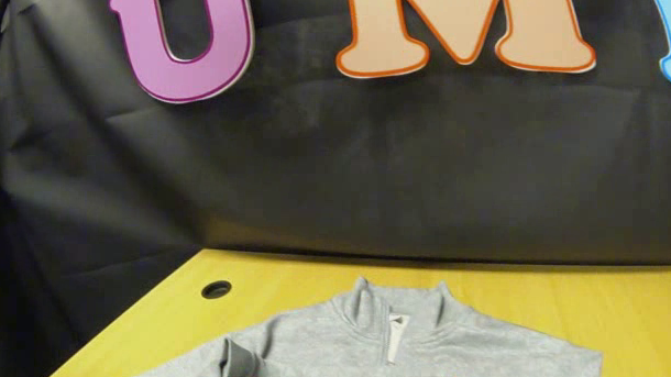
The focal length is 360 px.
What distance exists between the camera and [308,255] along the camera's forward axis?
0.603 metres

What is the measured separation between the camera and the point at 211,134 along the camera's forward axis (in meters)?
0.519

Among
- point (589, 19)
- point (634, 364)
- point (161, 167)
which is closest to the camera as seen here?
point (634, 364)

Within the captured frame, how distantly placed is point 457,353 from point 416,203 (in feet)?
0.810

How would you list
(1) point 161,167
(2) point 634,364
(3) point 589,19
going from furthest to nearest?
(1) point 161,167 > (3) point 589,19 > (2) point 634,364

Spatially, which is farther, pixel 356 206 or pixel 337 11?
pixel 356 206

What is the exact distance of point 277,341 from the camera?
0.392 metres

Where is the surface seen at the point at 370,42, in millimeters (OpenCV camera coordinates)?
(43, -226, 439)

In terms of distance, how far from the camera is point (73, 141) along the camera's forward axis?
0.488 metres

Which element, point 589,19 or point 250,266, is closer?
point 589,19

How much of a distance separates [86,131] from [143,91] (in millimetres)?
131

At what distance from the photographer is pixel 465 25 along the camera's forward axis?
0.405m

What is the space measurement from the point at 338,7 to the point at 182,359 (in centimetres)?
55.5

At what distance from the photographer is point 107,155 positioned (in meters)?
0.512

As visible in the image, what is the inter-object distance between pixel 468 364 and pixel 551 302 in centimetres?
18.3

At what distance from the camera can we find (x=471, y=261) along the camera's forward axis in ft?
1.703

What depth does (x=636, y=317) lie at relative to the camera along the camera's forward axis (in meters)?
0.321

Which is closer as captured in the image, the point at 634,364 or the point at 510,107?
the point at 634,364

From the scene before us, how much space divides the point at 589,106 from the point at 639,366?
0.389m

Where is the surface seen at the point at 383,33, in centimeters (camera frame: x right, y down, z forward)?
(6.0, -23.9, 43.1)

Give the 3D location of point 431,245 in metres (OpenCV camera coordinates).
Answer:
(0.145, 0.095, 0.510)

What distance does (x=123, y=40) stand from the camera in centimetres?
43.6

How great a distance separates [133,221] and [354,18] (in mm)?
527
